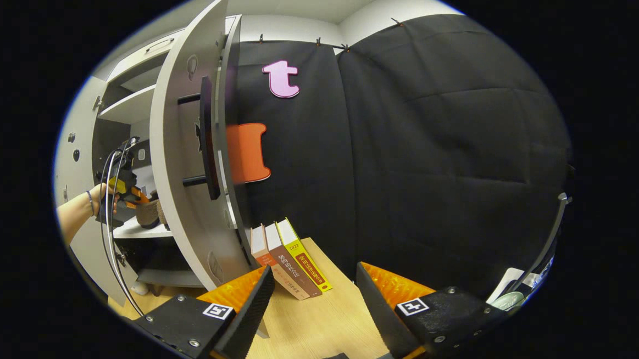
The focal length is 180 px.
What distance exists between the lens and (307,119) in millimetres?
908

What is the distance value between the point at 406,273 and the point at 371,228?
0.407 meters

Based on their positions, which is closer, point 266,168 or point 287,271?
point 287,271

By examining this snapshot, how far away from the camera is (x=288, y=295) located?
47.7 centimetres

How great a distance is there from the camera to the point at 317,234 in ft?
3.241

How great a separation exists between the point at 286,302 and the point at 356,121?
111.0 cm

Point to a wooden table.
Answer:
(316, 328)

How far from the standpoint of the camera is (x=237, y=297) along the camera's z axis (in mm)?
80

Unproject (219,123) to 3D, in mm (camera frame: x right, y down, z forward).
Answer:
(-221, -145, 328)

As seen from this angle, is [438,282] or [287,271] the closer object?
[287,271]

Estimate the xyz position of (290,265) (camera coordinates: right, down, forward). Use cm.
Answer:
(-8.0, 27.5, 43.8)

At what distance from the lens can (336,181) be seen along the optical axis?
3.309 ft

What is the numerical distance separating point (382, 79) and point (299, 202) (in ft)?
3.071

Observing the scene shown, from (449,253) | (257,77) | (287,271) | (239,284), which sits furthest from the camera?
(257,77)

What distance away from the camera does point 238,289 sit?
92mm

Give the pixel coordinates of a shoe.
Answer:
(149, 214)

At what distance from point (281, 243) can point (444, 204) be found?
0.676m

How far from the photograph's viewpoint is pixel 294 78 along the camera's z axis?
0.861m

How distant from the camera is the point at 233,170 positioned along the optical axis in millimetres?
395
